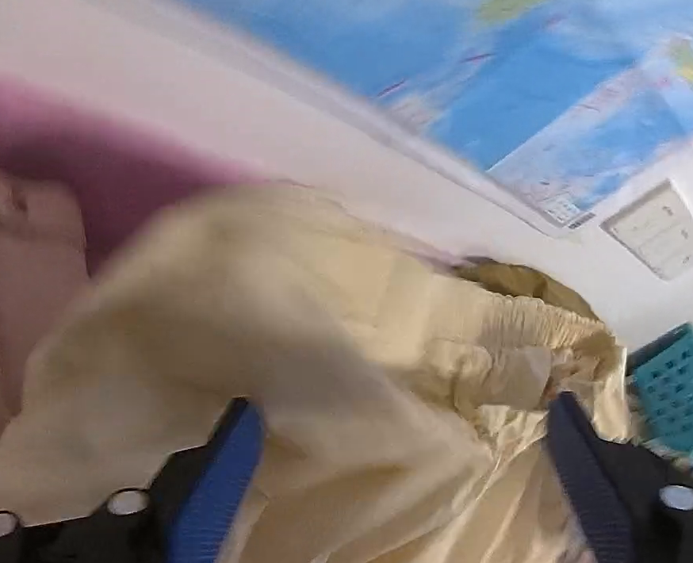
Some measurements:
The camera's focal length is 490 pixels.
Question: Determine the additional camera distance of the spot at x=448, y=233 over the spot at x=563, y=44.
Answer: The camera's distance to the spot at x=448, y=233 is greater than its distance to the spot at x=563, y=44 by 0.146 m.

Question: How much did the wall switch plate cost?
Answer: The photo can't tell us what it cost.

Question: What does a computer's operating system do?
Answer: It manages the computer's hardware and lets other programs run on it.

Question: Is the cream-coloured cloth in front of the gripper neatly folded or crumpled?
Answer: Crumpled and loose

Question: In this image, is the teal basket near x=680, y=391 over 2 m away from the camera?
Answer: No.

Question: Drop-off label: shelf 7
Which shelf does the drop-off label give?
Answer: The label gives shelf 7.

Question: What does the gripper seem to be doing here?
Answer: It seems to be handling a piece of clothing or cloth, perhaps to pick it up or tidy it.

